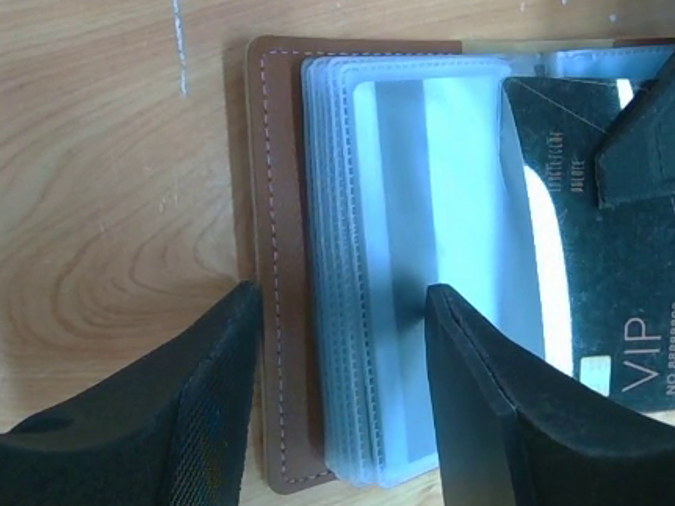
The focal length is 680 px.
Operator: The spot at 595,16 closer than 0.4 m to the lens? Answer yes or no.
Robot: Yes
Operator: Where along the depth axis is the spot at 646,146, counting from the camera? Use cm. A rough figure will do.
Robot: 16 cm
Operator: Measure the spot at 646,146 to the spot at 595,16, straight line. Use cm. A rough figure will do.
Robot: 5 cm
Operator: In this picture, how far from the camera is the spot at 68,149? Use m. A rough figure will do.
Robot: 0.14 m
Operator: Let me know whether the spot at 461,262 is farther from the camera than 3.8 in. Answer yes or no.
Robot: Yes
